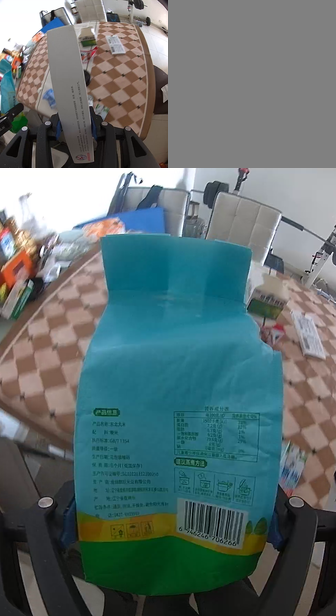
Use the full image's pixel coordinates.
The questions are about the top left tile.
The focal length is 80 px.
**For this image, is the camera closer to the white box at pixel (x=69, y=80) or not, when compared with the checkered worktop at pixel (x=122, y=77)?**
Yes.

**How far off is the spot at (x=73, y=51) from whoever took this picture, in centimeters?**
7.7 cm.

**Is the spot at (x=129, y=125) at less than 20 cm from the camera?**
No.

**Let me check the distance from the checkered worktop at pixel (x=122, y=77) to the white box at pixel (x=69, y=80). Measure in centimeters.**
29.2 cm.

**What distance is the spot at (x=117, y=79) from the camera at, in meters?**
0.312 m.

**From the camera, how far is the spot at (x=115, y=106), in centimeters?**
28.2 cm.

